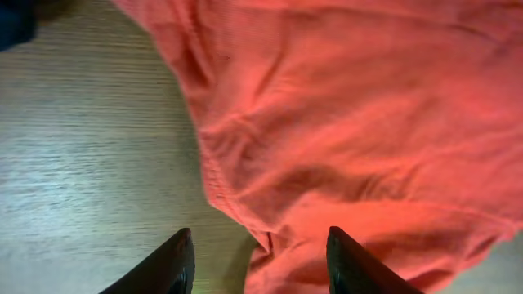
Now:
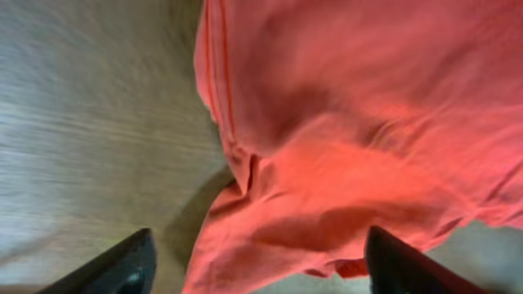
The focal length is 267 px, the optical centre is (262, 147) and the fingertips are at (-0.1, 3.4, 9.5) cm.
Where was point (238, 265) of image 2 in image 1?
out of view
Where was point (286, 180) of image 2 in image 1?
[301, 233]
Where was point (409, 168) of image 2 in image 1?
[414, 204]
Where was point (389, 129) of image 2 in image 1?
[379, 180]
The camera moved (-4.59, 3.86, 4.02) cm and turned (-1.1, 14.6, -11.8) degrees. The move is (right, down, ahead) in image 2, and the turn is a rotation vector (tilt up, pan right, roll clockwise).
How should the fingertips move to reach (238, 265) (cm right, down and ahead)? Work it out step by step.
Same point in image 1: out of view, so can't triangulate
Depth by eye ≈ 17.5 cm
Right of the camera = (x - centre x) · depth / focal length = (238 - 262) · 17.5 / 267 = -1.6 cm
Down from the camera = (y - centre y) · depth / focal length = (265 - 147) · 17.5 / 267 = 7.7 cm
From the fingertips = (right, down, depth) - fingertips = (-1.6, 7.7, 17.5) - (-0.1, 3.4, 9.5) = (-1.5, 4.3, 8.0) cm
Between the fingers? no
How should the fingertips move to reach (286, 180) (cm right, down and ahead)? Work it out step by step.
Same point in image 1: (301, 233)
Lens distortion: small
Without the rotation = (301, 233) rotated by (1.1, -14.6, 11.8) degrees = (215, 227)
Shift in x = 215 - 286 = -71 px
Pixels from centre = 215 - 262 = -47 px
Depth = (focal length · move right - pixels from centre · move ahead) / shift = (267 · (-4.59) - (-47) · 4.02) / (-71) = (-1225.53 - (-188.94)) / (-71) = -1036.59 / (-71) = 14.6 cm
Right of the camera = (x - centre x) · depth / focal length = (286 - 262) · 14.6 / 267 = 1.3 cm
Down from the camera = (y - centre y) · depth / focal length = (180 - 147) · 14.6 / 267 = 1.8 cm
From the fingertips = (right, down, depth) - fingertips = (1.3, 1.8, 14.6) - (-0.1, 3.4, 9.5) = (1.4, -1.6, 5.1) cm
Between the fingers? no
